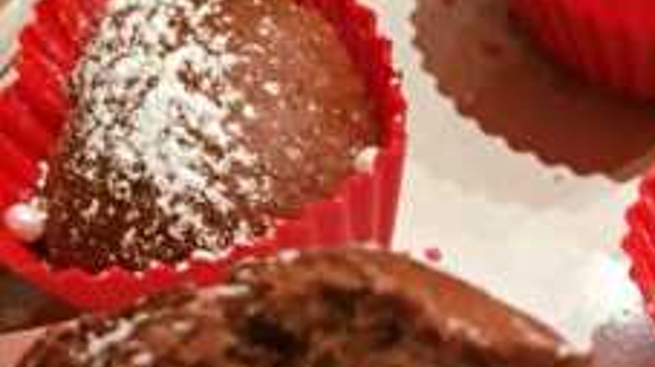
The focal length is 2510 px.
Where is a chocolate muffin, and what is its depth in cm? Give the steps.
Location: (200, 122)
Opposite edges: (44, 232), (336, 33)
Size in pixels = √((336 - 44)² + (232 - 33)²) = 353 px
True size ≈ 5.3 cm
Depth = focal length · true size / size in pixels = 2510 · 5.3 / 353 = 37.7 cm
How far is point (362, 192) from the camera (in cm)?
38.0
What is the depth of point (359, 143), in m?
0.389
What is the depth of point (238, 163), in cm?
37.5
